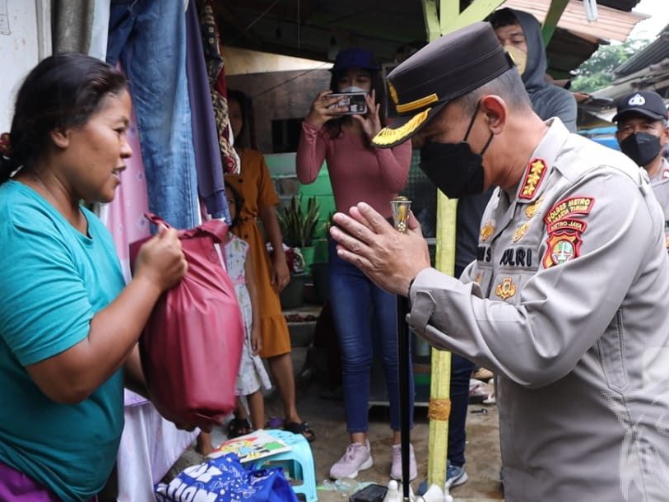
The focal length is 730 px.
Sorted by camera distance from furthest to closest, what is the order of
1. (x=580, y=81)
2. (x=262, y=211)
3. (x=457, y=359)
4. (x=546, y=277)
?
(x=580, y=81), (x=262, y=211), (x=457, y=359), (x=546, y=277)

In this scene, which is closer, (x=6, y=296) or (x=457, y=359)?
(x=6, y=296)

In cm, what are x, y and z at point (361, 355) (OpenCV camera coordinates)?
(16, 62, 430)

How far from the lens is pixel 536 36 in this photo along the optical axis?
413cm

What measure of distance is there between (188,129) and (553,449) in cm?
226

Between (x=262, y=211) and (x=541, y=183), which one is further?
(x=262, y=211)

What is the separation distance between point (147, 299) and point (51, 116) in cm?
53

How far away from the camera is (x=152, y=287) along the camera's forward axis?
177 cm

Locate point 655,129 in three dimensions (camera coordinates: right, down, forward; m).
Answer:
(1.82, -0.69, 4.25)

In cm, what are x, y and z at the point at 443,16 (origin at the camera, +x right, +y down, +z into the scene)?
(55, -120, 379)

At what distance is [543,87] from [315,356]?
10.4 feet

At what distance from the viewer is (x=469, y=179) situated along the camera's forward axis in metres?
1.94

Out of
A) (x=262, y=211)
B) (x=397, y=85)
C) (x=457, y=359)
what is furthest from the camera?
(x=262, y=211)

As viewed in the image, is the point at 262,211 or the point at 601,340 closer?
the point at 601,340

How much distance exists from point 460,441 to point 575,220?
111 inches

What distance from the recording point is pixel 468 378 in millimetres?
4100

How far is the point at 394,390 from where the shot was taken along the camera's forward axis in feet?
14.2

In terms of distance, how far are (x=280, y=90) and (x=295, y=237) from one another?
199cm

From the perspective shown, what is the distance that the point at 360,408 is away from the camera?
4351 millimetres

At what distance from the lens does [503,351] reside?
1573 millimetres

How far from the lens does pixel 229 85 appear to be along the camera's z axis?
8662 millimetres

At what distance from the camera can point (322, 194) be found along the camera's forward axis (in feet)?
30.2

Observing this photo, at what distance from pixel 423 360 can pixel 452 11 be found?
2.39 m
